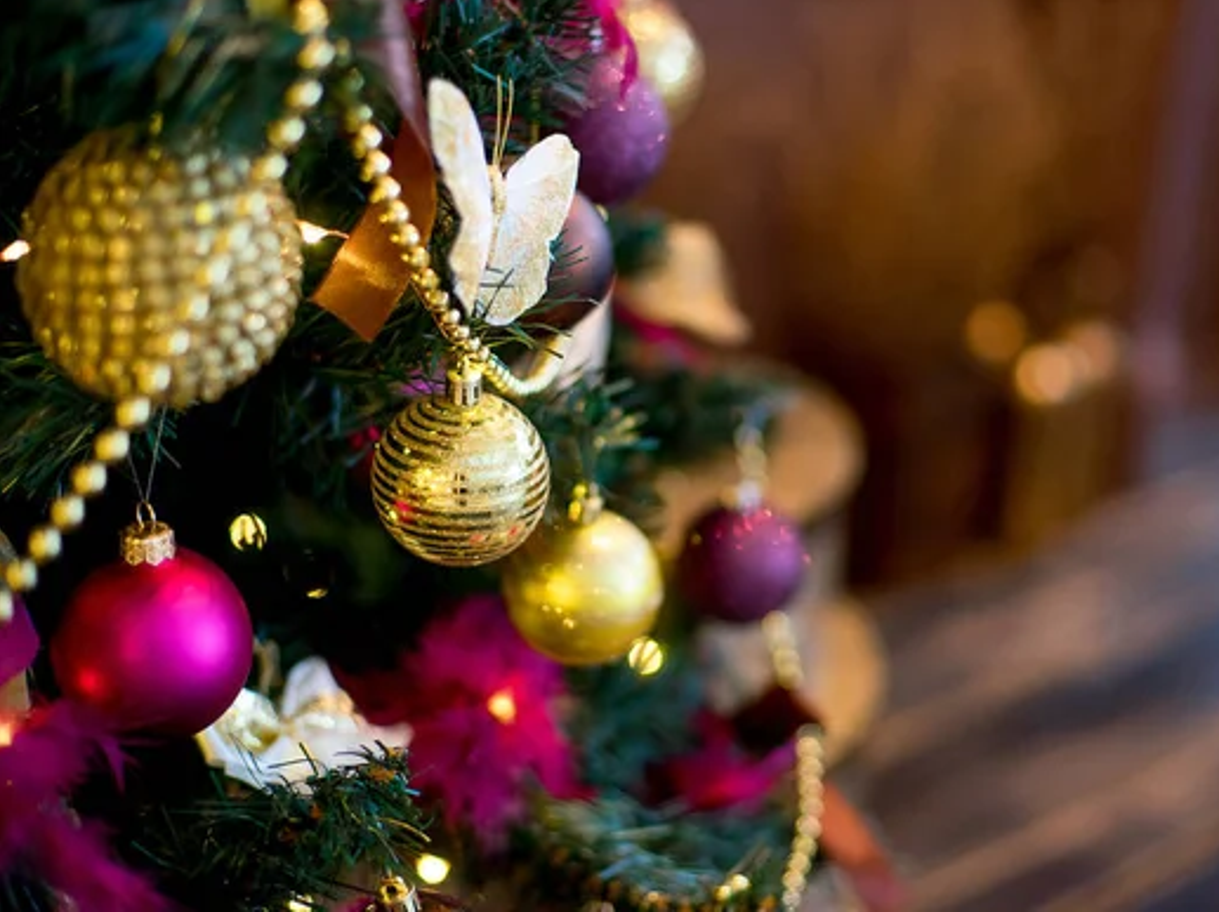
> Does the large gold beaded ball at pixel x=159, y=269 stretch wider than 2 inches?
yes
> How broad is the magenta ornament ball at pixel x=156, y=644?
2.5 inches
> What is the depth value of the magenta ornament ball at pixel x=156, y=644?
26.4 inches
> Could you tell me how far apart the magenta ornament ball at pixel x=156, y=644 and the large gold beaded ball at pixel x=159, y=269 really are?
5.0 inches
